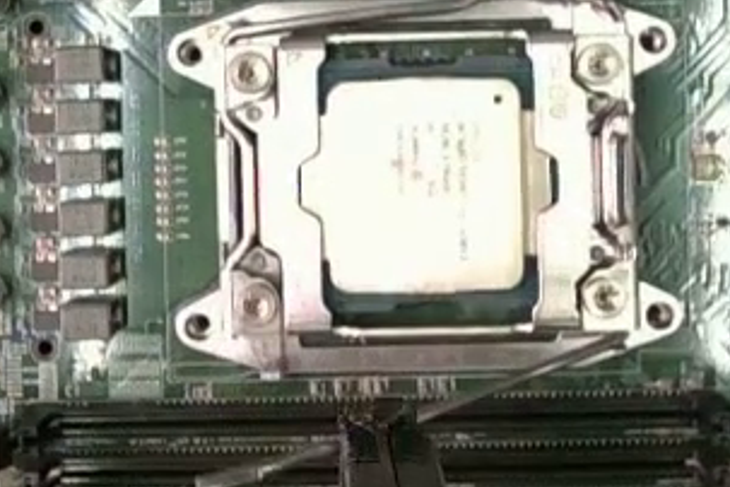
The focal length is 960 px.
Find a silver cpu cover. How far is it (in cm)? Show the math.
Location: (427, 150)
Edge pixels: (222, 188), (634, 174)
Size in pixels = sqrt((634 - 222)^2 + (188 - 174)^2) = 412 px
Physical size: about 8.2 cm
Depth = focal length * physical size / size in pixels = 960 * 8.2 / 412 = 19.1 cm
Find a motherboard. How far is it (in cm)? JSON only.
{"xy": [198, 102], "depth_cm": 19.6}
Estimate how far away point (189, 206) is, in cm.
19.7
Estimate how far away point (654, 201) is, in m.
0.195
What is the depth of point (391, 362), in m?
0.195
